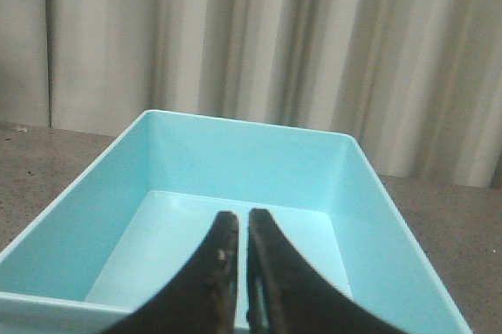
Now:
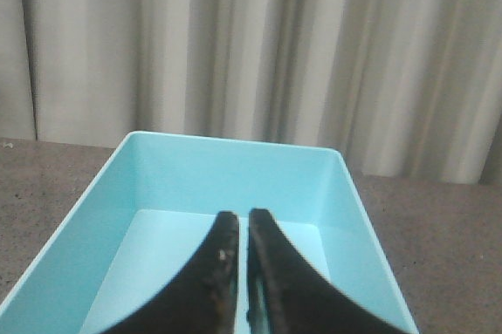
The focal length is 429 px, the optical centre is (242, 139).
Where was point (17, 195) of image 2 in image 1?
[29, 172]
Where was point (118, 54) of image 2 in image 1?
[135, 43]
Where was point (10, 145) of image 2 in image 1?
[25, 130]
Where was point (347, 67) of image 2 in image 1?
[360, 65]
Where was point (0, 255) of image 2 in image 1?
[11, 221]
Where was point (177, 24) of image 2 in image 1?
[195, 16]
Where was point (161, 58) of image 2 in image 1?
[177, 50]
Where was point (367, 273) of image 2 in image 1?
[382, 239]
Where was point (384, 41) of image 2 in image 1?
[397, 40]
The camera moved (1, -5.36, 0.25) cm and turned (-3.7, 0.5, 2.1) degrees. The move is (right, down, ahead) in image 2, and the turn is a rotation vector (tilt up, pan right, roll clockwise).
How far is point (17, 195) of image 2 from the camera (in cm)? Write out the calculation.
Match in image 1: (29, 172)
Lens distortion: small
Corrected for the turn = (29, 172) rotated by (3.7, -0.5, -2.1) degrees = (26, 152)
Shift in y = 152 - 195 = -43 px
Pixels from centre = 152 - 139 = 13 px
Depth = (focal length · move down - pixels from centre · move ahead) / shift = (429 · (-5.36) - 13 · 0.25) / (-43) = (-2299.44 - 3.25) / (-43) = -2302.69 / (-43) = 53.6 cm
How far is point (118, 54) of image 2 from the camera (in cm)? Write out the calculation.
Match in image 1: (135, 43)
Lens distortion: small
Corrected for the turn = (135, 43) rotated by (3.7, -0.5, -2.1) degrees = (125, 17)
Shift in y = 17 - 54 = -37 px
Pixels from centre = 17 - 139 = -122 px
Depth = (focal length · move down - pixels from centre · move ahead) / shift = (429 · (-5.36) - (-122) · 0.25) / (-37) = (-2299.44 - (-30.5)) / (-37) = -2268.94 / (-37) = 61.3 cm
